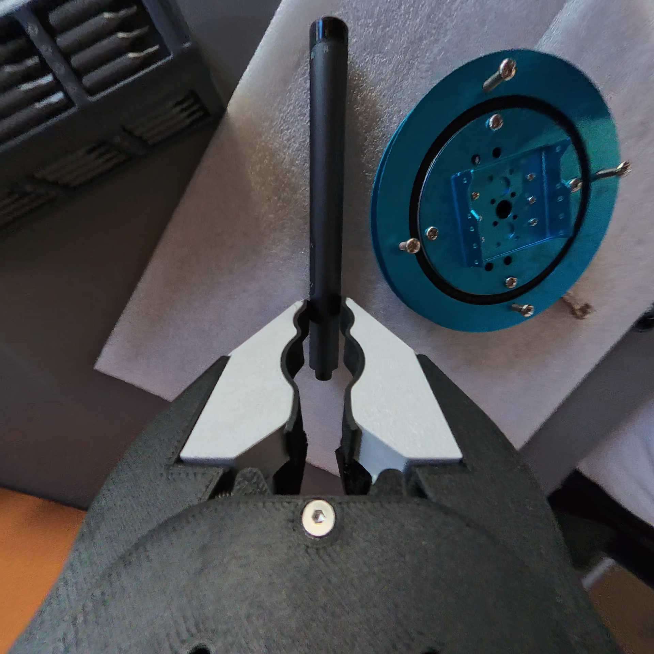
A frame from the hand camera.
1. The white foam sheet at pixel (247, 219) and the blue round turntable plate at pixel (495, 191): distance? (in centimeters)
About 11.9 centimeters apart.
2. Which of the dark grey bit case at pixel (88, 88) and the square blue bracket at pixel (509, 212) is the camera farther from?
The square blue bracket is further.
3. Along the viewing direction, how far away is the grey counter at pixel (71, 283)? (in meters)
Maybe 0.141 meters.
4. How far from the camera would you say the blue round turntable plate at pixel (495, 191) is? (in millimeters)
I'd estimate 125 millimeters.
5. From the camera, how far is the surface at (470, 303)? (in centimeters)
About 14.1 centimeters from the camera.
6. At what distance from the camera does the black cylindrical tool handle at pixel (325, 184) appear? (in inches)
Somewhere near 4.9 inches.
